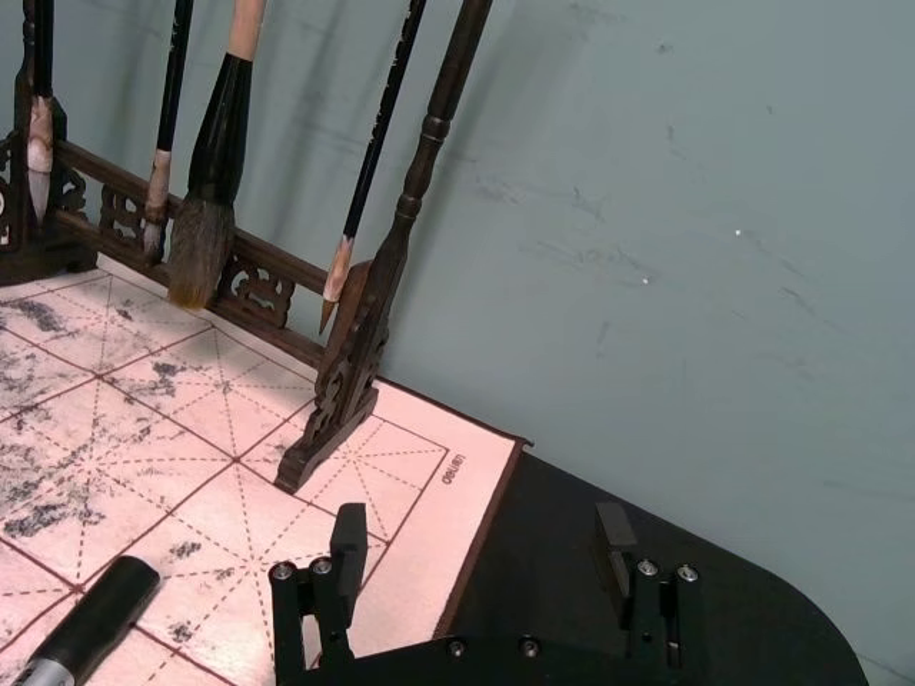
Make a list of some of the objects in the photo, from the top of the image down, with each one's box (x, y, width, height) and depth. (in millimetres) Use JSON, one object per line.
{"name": "dark wooden brush stand", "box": [0, 0, 492, 493], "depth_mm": 338}
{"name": "calligraphy brush", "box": [167, 0, 99, 309], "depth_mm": 301}
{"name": "calligraphy brush", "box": [143, 0, 50, 263], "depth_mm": 322}
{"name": "calligraphy brush", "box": [27, 0, 27, 226], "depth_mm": 331}
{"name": "white calligraphy practice mat", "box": [0, 257, 520, 429], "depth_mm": 318}
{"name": "black marker pen", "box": [13, 556, 147, 130], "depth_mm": 212}

